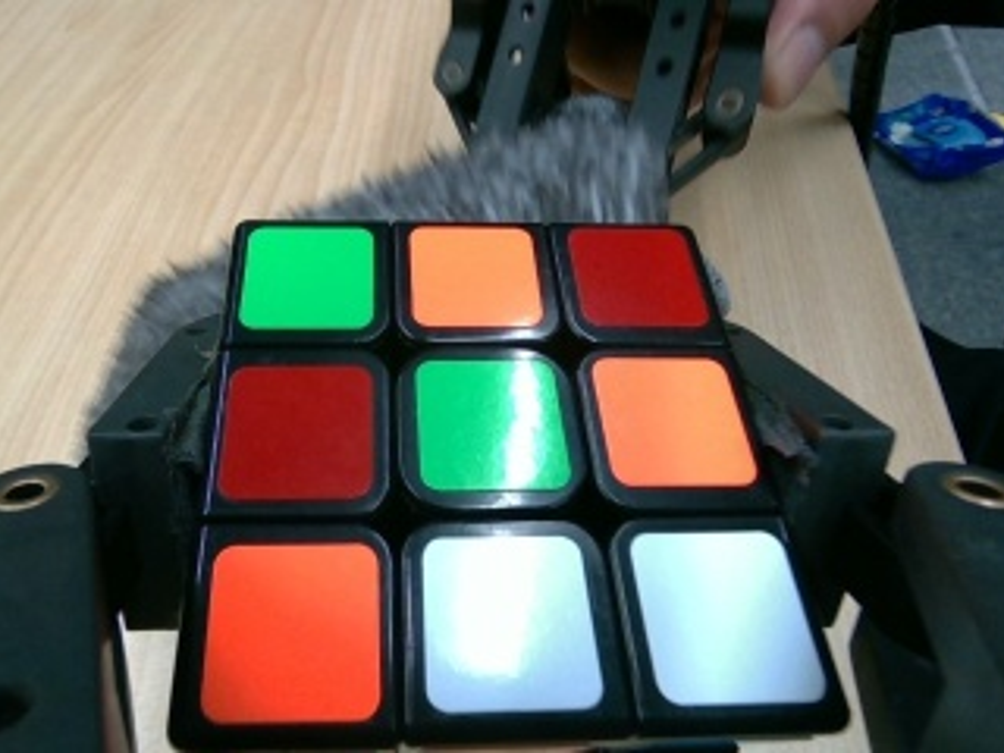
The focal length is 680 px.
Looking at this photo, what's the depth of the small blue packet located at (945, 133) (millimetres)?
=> Approximately 1210 millimetres.
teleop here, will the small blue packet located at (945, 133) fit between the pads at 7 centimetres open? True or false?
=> False.
